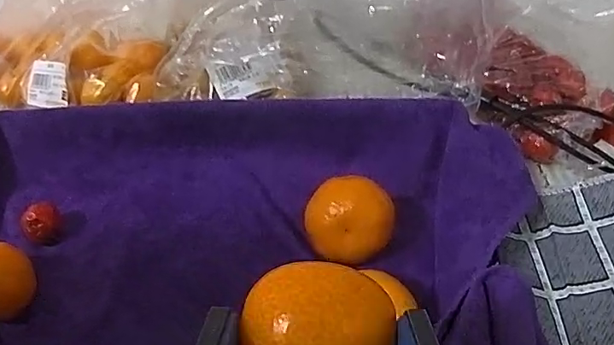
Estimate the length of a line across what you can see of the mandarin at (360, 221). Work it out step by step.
Real size ≈ 4.4 cm
Endpoints: (304, 210), (395, 228)
Size in the image = √((395 − 304)² + (228 − 210)²) = 93 px
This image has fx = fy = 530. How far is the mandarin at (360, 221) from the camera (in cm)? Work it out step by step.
Depth = focal length × real size ÷ size in the image = 530 × 4.4 ÷ 93 = 25.1 cm
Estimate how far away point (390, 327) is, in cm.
11.5
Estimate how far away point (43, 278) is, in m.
0.26
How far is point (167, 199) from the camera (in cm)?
29.9
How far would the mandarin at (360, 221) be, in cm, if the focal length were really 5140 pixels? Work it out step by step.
Depth = focal length × real size ÷ size in the image = 5140 × 4.4 ÷ 93 = 243.2 cm
